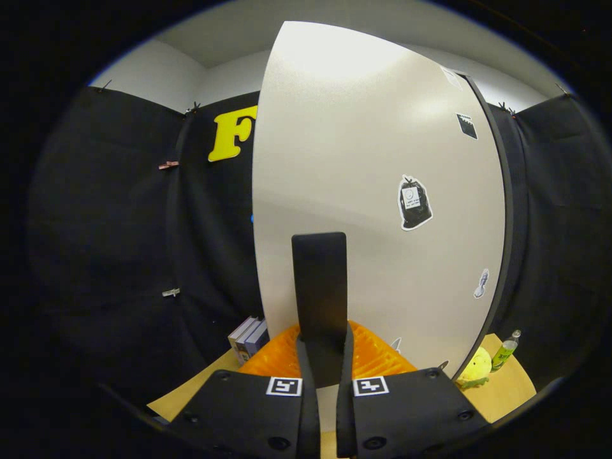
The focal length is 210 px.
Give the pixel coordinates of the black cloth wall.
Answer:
(108, 223)

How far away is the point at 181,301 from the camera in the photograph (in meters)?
0.873

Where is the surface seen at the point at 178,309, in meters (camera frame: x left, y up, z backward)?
(0.661, -0.447, -0.844)

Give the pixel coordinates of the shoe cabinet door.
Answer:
[363, 191]

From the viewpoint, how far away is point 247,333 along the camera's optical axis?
1.642 ft

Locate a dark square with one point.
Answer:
(467, 126)

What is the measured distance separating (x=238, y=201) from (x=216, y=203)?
0.113 metres

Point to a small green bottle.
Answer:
(507,350)

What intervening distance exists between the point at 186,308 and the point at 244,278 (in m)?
0.412

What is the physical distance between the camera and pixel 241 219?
33.80 inches

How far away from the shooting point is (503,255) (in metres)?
0.206

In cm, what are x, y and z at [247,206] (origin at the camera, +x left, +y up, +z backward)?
(24.9, 11.3, -85.2)

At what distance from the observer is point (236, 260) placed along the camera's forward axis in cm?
86.3

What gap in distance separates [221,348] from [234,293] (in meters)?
0.428

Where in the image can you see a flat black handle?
(319,287)

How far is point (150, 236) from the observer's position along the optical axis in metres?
0.766

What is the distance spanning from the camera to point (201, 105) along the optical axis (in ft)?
2.998

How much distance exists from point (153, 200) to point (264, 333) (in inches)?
32.56

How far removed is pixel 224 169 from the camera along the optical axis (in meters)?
0.866

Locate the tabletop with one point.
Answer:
[510, 388]
